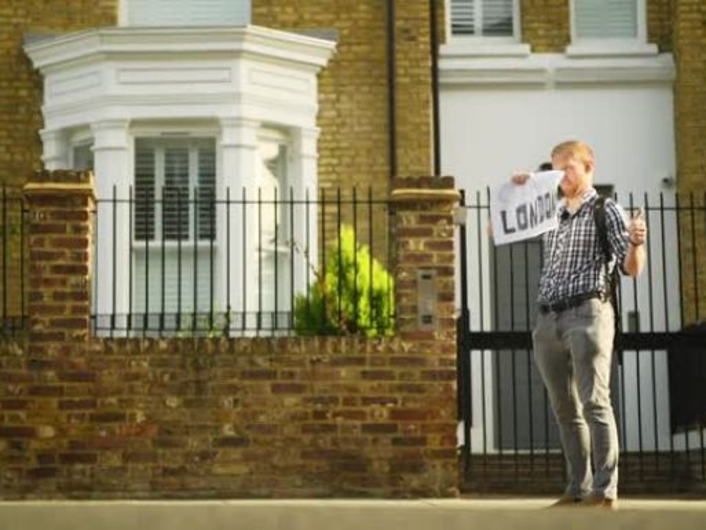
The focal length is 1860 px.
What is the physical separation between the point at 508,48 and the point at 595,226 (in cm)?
823

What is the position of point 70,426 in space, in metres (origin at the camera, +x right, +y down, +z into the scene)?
(-1.75, 1.00, 11.54)

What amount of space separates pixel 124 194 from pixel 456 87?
3333 millimetres

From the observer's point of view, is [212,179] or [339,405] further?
[212,179]

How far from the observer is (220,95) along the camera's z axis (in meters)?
16.1

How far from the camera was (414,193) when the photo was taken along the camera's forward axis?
11788mm

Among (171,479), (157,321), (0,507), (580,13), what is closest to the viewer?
(0,507)

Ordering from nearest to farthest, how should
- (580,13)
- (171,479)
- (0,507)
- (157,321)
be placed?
(0,507), (171,479), (157,321), (580,13)

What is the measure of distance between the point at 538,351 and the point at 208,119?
24.3ft

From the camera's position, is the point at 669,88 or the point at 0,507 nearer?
the point at 0,507

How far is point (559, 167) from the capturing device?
9.14 m

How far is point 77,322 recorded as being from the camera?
459 inches

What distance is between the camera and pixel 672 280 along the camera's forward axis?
16.7 m

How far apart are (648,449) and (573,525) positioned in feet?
27.5

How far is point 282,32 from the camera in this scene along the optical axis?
1632 centimetres

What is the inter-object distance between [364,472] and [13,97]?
21.6ft

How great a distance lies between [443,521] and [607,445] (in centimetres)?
134

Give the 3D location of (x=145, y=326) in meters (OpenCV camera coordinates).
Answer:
(-1.33, 0.40, 11.92)

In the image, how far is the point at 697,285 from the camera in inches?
586

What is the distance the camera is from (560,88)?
17.1 meters

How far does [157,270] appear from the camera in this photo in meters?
15.7

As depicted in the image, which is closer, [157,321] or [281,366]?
[281,366]

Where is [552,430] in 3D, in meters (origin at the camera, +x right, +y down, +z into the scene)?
(1.74, 1.44, 16.24)
